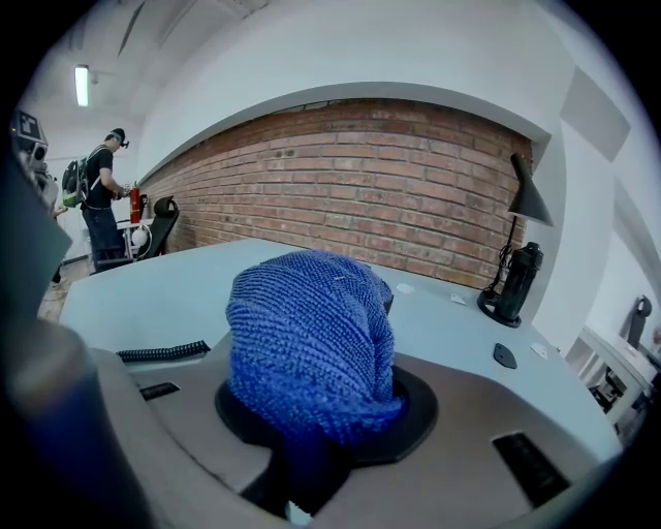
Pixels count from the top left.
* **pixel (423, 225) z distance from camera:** 0.526 metres
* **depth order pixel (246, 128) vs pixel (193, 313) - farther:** pixel (246, 128)
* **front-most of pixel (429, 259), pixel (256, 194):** pixel (429, 259)
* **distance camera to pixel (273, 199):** 0.727 metres
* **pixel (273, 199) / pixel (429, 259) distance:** 0.757 metres
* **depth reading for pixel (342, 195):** 0.605 metres
